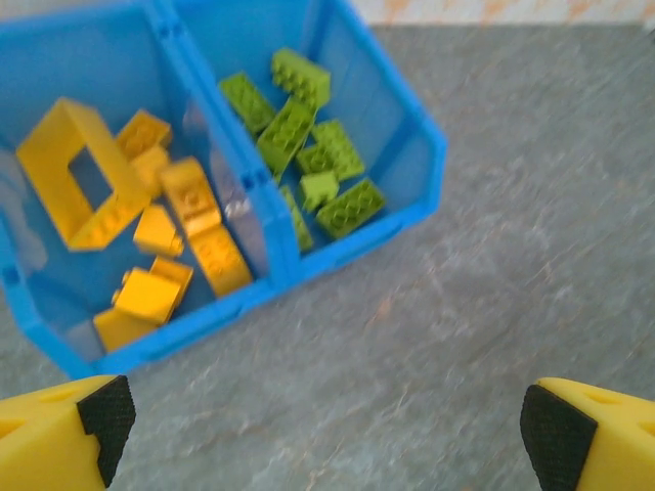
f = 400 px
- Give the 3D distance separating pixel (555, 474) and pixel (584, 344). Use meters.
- Estimated: 0.402m.
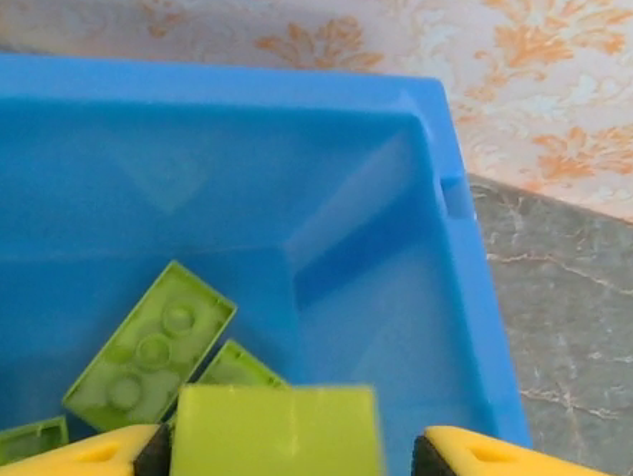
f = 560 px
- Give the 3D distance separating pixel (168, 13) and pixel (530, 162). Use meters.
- Estimated: 0.194m.
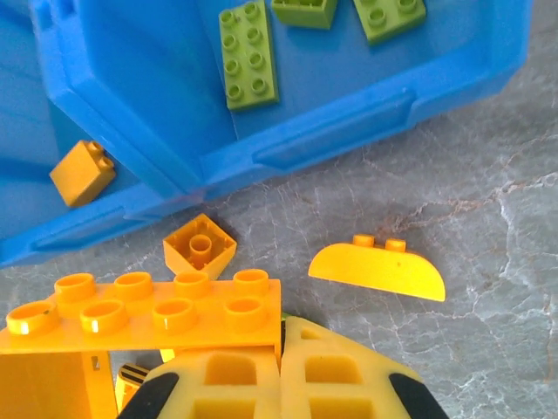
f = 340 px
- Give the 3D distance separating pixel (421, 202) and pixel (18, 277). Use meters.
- Estimated: 0.320m.
